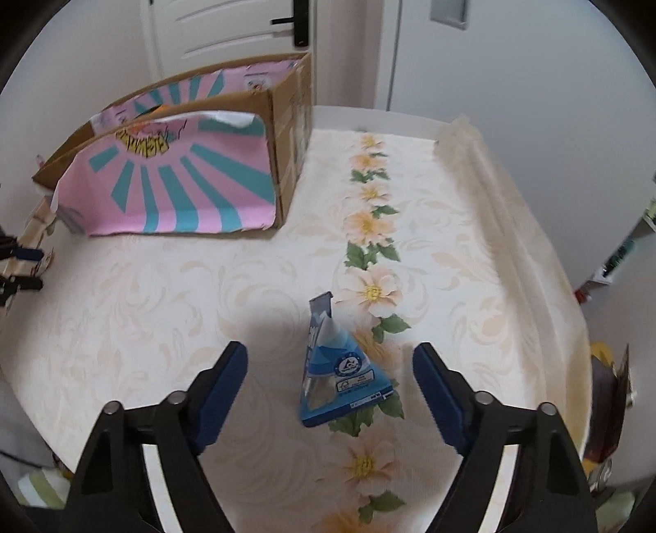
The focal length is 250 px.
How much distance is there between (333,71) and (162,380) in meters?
1.11

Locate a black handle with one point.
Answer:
(286, 20)

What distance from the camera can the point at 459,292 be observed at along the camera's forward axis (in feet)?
0.49

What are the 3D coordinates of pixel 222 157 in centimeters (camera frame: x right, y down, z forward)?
(-6.1, -7.0, 12.3)

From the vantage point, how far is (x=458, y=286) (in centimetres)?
15.1

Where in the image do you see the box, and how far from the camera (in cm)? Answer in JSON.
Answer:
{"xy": [184, 184], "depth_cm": 13.8}

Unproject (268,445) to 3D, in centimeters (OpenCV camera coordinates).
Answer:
(-2.8, 7.9, 9.8)

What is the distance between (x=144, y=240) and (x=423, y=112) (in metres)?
0.34

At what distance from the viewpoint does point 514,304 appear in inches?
5.35

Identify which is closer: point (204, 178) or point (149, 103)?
point (204, 178)

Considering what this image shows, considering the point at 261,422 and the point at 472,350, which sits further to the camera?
the point at 472,350

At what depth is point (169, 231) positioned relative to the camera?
166 mm

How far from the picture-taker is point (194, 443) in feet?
0.18

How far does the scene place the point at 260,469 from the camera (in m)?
0.09

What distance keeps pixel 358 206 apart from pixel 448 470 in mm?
189

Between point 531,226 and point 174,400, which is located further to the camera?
point 531,226

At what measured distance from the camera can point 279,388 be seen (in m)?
0.12

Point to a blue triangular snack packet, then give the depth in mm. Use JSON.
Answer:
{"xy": [340, 369], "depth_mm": 101}

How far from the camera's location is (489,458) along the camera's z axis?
0.04 meters

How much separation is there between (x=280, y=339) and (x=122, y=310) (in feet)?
0.40
